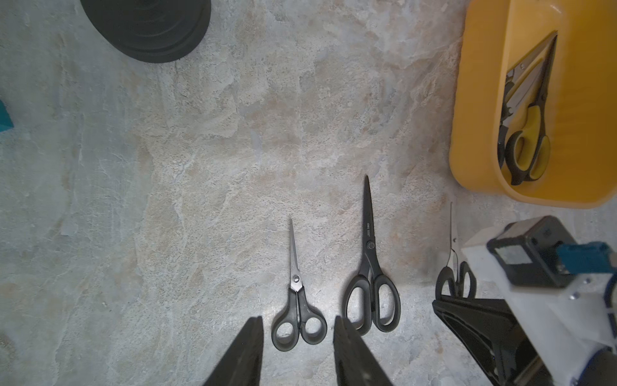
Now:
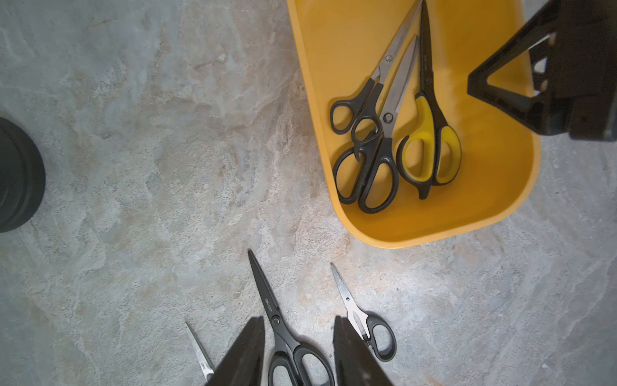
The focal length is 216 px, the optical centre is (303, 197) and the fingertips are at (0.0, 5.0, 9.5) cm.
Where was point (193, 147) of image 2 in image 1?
[351, 65]
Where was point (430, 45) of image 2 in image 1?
[551, 71]
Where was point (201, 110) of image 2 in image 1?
[369, 37]
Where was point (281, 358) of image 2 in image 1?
[363, 280]
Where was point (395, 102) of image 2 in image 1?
[517, 101]
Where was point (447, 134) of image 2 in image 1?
[544, 142]
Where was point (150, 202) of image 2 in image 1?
[297, 96]
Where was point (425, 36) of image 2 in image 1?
[548, 64]
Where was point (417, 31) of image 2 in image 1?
[544, 57]
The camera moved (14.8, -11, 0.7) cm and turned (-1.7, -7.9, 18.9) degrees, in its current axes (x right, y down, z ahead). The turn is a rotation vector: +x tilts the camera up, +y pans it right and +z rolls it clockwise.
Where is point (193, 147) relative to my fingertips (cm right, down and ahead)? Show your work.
Match in image 1: (351, 65)
Lens distortion: small
Corrected for the turn = (351, 65) rotated by (1.7, 7.9, -18.9) degrees = (335, 39)
Shift in x = 335 - 193 = 142 px
Pixels from centre = 335 - 303 = 32 px
Depth = (focal length * move right - pixels from centre * move ahead) / shift = (216 * 14.8 - 32 * 0.7) / 142 = (3196.8 - 22.4) / 142 = 3174.4 / 142 = 22.4 cm
Right of the camera ~ -11.4 cm
Down from the camera ~ -4.9 cm
Offset = (right, down, depth) - fingertips = (-11.4, -4.9, 22.4) - (0.0, 5.0, 9.5) = (-11.4, -9.9, 12.9) cm
Between the fingers? no
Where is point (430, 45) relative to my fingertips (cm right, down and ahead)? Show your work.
Match in image 1: (551, 71)
Lens distortion: small
Corrected for the turn = (551, 71) rotated by (1.7, 7.9, -18.9) degrees = (569, -57)
Shift in x = 569 - 430 = 139 px
Pixels from centre = 569 - 303 = 266 px
Depth = (focal length * move right - pixels from centre * move ahead) / shift = (216 * 14.8 - 266 * 0.7) / 139 = (3196.8 - 186.2) / 139 = 3010.6 / 139 = 21.7 cm
Right of the camera ~ 12.8 cm
Down from the camera ~ -14.4 cm
Offset = (right, down, depth) - fingertips = (12.8, -14.4, 21.7) - (0.0, 5.0, 9.5) = (12.8, -19.4, 12.2) cm
Between the fingers? no
